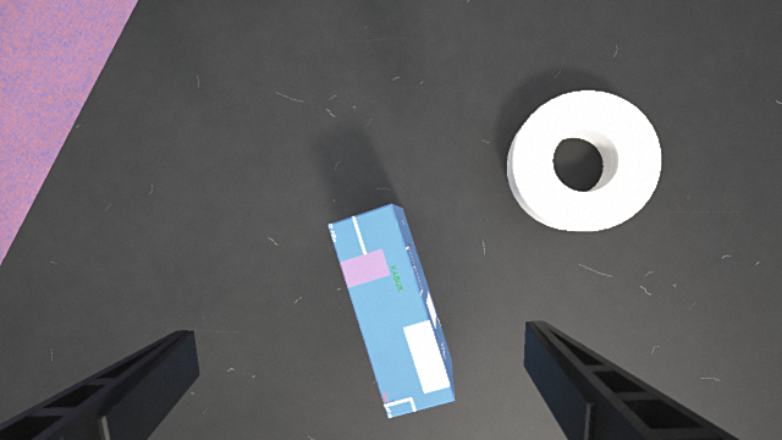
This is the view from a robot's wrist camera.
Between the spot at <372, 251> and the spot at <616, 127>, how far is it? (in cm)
14
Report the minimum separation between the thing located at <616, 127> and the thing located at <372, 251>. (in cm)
6
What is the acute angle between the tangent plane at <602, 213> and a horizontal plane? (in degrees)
0
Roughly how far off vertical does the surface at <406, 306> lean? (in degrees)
90
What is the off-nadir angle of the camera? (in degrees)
7
